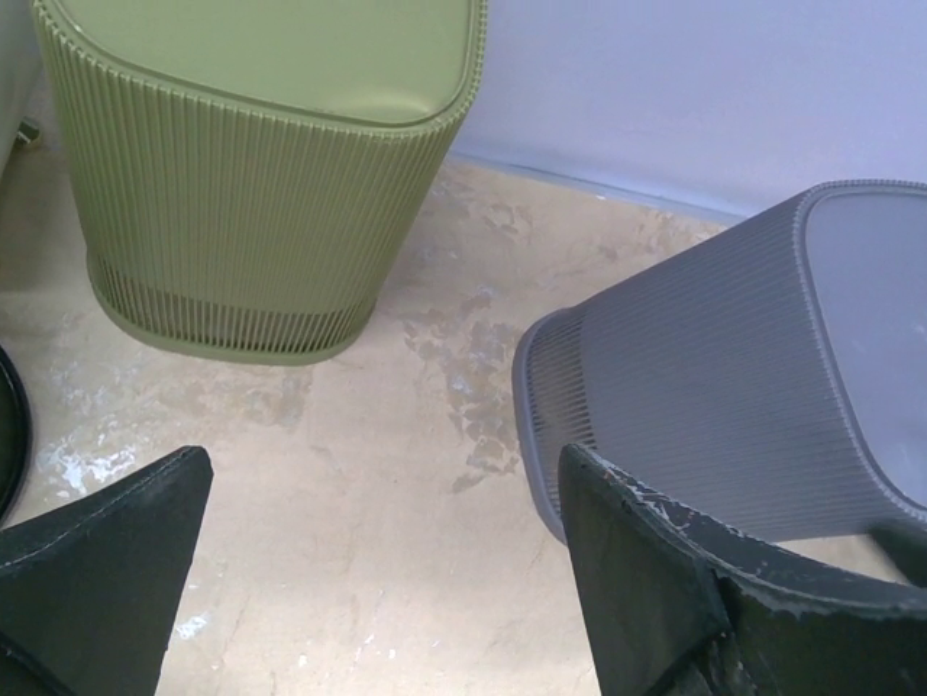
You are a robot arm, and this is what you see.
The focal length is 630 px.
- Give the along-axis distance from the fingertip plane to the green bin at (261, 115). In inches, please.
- 6.5 inches
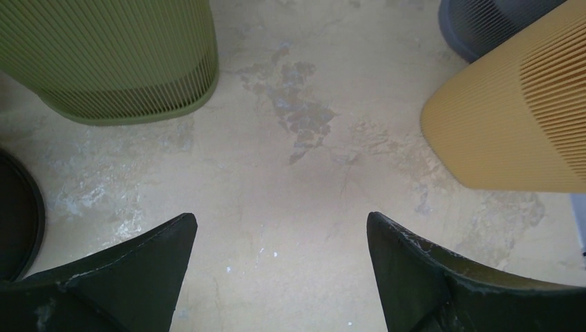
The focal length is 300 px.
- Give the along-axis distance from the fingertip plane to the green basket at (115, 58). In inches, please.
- 6.9 inches
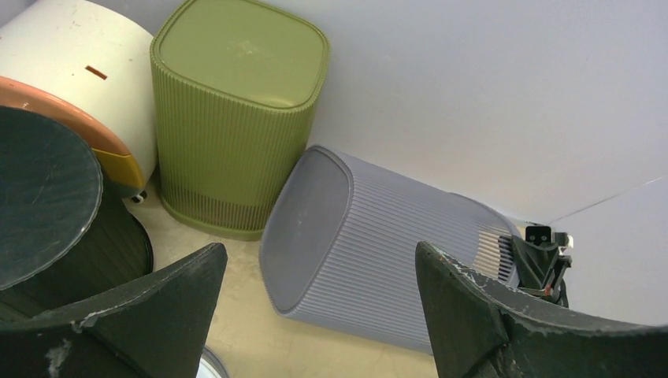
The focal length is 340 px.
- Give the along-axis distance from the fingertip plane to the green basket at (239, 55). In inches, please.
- 13.2 inches
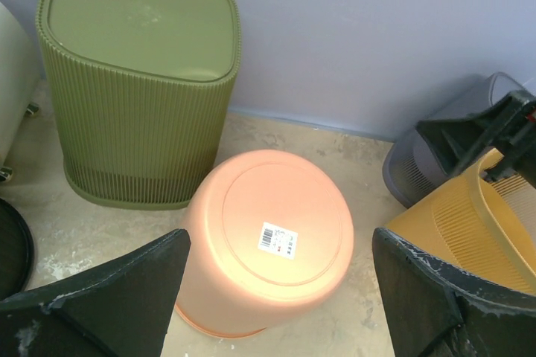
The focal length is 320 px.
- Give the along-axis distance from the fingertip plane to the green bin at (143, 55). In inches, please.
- 9.2 inches
